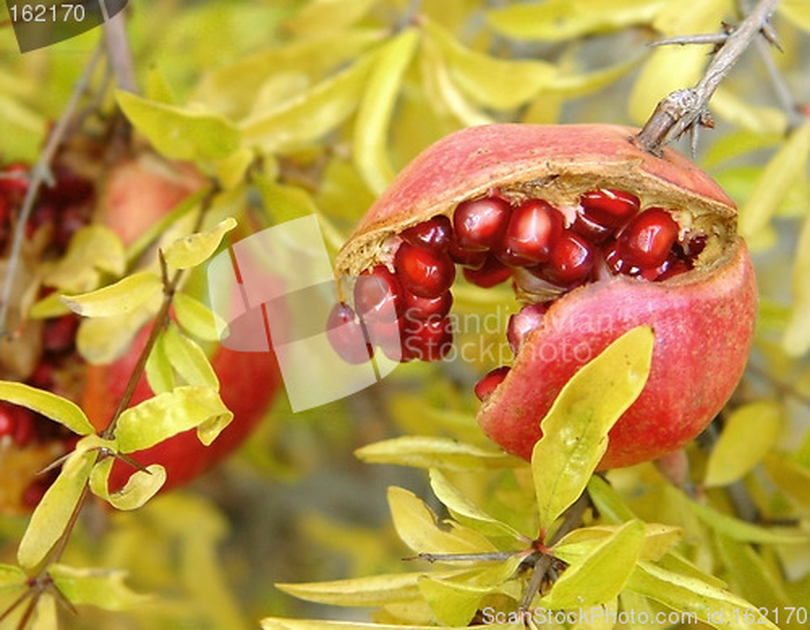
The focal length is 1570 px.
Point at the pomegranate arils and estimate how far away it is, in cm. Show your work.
Location: (533, 230)
Edge pixels: (517, 256), (549, 204)
Apparent size = √((549 − 517)² + (256 − 204)²) = 61 px
True size ≈ 1.2 cm
Distance = focal length × true size / apparent size = 1570 × 1.2 / 61 = 30.9 cm
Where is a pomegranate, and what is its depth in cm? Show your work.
Location: (574, 271)
Edge pixels: (392, 183), (746, 355)
Apparent size = √((746 − 392)² + (355 − 183)²) = 394 px
True size ≈ 7.8 cm
Distance = focal length × true size / apparent size = 1570 × 7.8 / 394 = 31.1 cm
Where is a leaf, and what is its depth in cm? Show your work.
Location: (587, 421)
Edge pixels: (540, 528), (640, 327)
Apparent size = √((640 − 540)² + (528 − 327)²) = 225 px
True size ≈ 4.2 cm
Distance = focal length × true size / apparent size = 1570 × 4.2 / 225 = 29.3 cm
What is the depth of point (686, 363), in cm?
30.2
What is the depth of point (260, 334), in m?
0.40
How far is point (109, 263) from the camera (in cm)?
37.7
